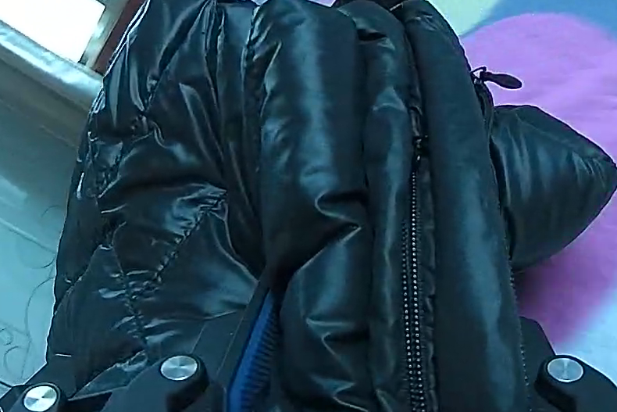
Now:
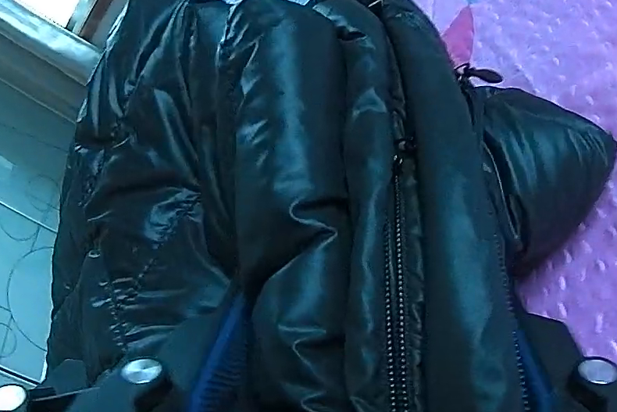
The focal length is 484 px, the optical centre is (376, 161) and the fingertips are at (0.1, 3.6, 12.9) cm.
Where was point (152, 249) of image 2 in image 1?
[174, 243]
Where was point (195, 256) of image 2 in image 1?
[219, 251]
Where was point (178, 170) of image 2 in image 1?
[203, 165]
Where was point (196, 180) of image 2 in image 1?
[221, 176]
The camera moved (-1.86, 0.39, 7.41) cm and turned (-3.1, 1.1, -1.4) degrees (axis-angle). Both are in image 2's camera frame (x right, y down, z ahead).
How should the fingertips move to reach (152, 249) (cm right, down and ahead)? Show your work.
Same point in image 1: (174, 243)
Lens distortion: too large to triangulate
Depth by eye ~ 11.9 cm
Right of the camera ~ -6.0 cm
Down from the camera ~ 2.4 cm
Offset = (right, down, depth) - fingertips = (-6.0, 2.4, 11.9) - (0.1, 3.6, 12.9) = (-6.1, -1.2, -1.0) cm
Between the fingers? no
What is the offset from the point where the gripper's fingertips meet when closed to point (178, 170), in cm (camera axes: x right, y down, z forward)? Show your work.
Same point in image 1: (203, 165)
Lens distortion: too large to triangulate
Depth by eye ~ 12.1 cm
Right of the camera ~ -5.3 cm
Down from the camera ~ 0.2 cm
Offset = (right, down, depth) - fingertips = (-5.3, 0.2, 12.1) - (0.1, 3.6, 12.9) = (-5.4, -3.4, -0.8) cm
Between the fingers? no
